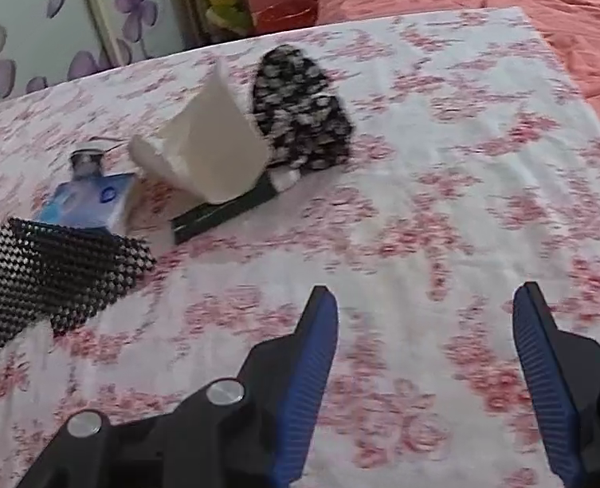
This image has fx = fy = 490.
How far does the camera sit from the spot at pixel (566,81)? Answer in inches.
12.2 inches
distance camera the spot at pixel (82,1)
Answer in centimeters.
158.6 centimeters
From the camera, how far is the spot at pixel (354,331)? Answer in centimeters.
21.6 centimeters
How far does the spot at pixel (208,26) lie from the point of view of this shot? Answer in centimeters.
240.8 centimeters
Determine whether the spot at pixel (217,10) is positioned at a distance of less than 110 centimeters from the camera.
nope
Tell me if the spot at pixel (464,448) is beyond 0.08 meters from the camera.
yep
